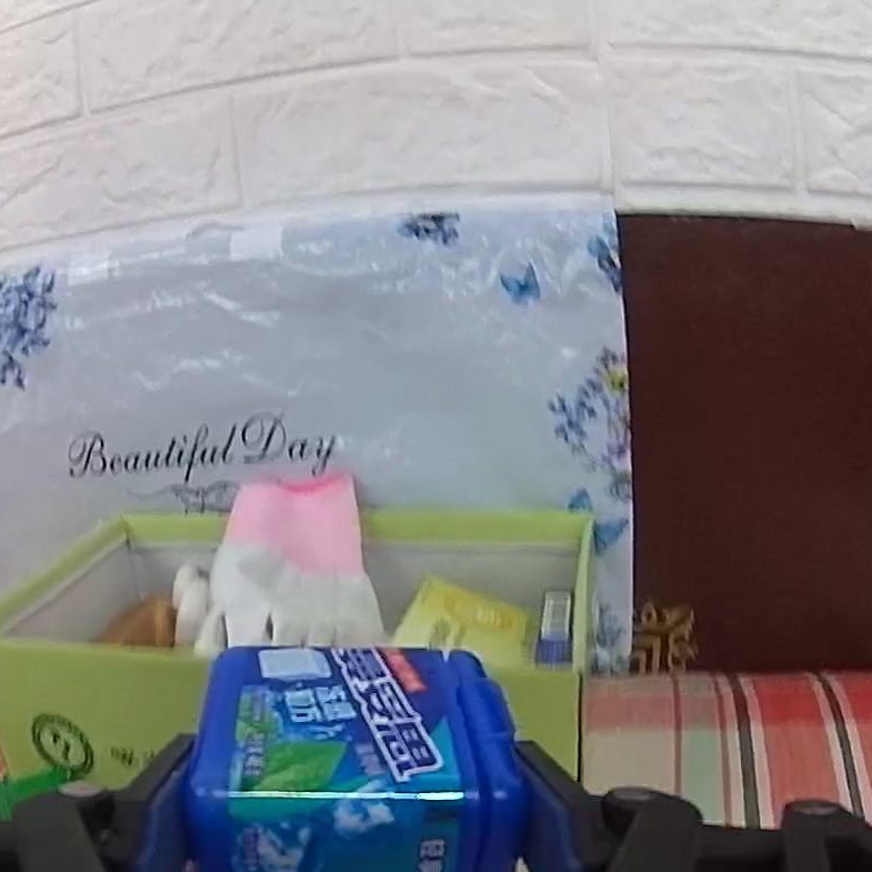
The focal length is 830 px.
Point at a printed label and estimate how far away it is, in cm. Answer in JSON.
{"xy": [350, 787], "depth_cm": 11.4}
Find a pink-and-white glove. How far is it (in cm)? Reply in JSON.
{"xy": [297, 565], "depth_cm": 42.2}
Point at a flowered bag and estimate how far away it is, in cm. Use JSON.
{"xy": [239, 388], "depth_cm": 44.7}
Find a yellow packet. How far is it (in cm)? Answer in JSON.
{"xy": [464, 623], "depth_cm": 39.1}
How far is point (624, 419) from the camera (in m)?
0.398
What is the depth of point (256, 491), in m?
0.453
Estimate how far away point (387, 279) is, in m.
0.404
